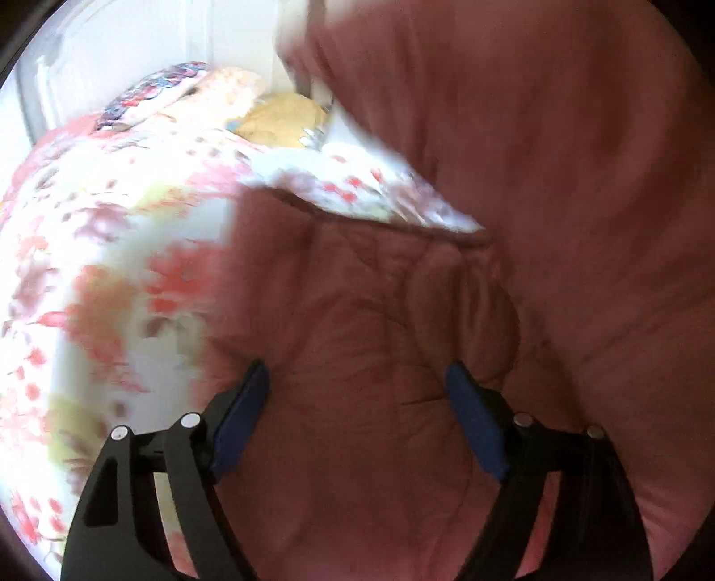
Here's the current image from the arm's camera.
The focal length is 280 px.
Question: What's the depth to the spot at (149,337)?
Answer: 0.138 m

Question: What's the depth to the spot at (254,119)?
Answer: 0.576 m

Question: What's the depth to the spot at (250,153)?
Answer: 0.248 m

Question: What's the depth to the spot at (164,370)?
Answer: 0.131 m

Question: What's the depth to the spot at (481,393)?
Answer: 0.084 m

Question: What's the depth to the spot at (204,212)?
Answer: 0.198 m

